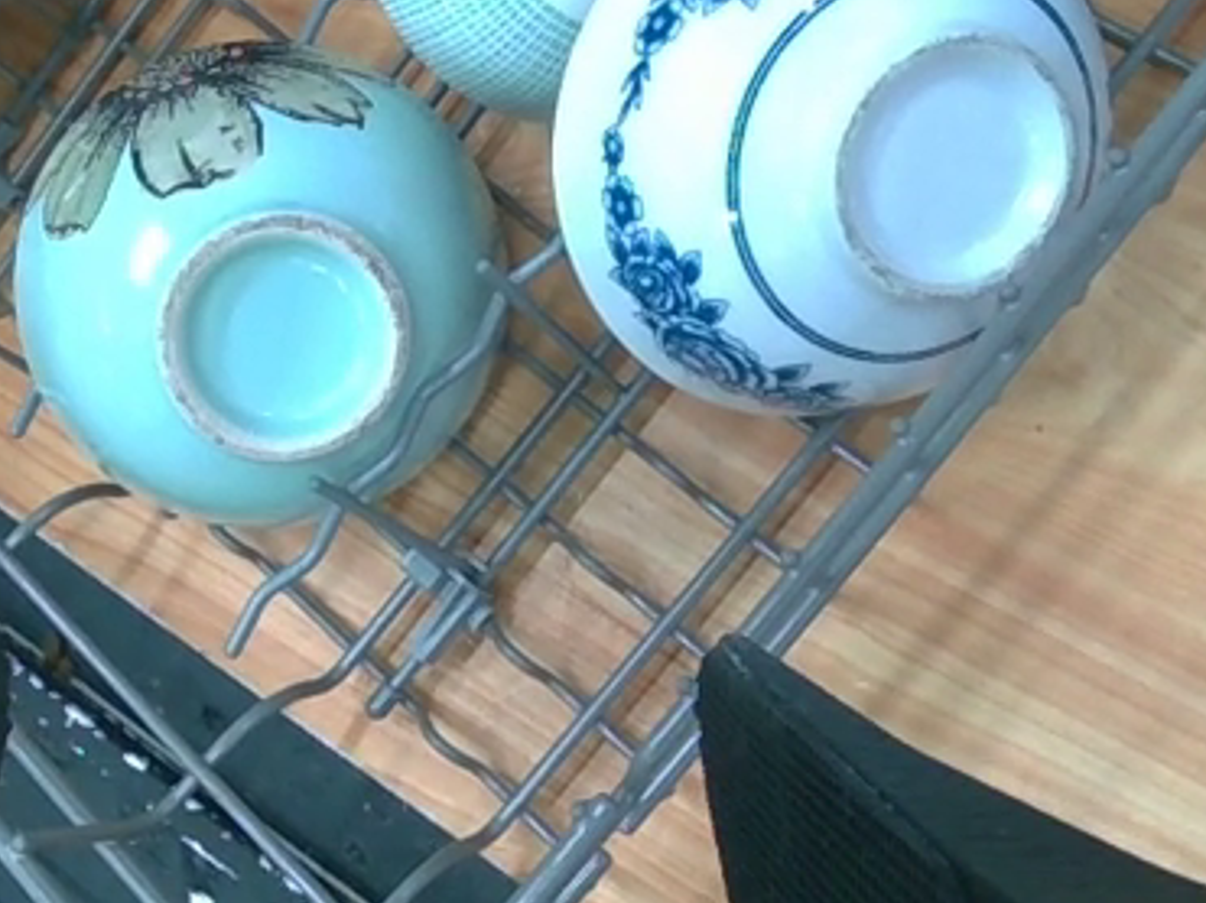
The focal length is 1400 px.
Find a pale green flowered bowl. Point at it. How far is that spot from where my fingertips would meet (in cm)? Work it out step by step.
Where the fingertips would meet: pixel (347, 664), depth ≈ 14.9 cm
Pale green flowered bowl: pixel (258, 323), depth ≈ 29.0 cm
Ahead = object depth - fingertip depth = 29.0 - 14.9 = 14.1 cm
Right of the fingertips ≈ -2.4 cm
Down from the fingertips ≈ -5.2 cm
Distance = √(ahead² + right² + down²) = √(14.1² + (-2.4)² + (-5.2)²) = 15.2 cm
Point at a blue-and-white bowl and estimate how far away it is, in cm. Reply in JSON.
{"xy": [840, 125], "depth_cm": 24.5}
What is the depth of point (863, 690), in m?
0.325
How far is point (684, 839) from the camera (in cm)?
33.3
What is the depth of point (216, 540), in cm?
39.4
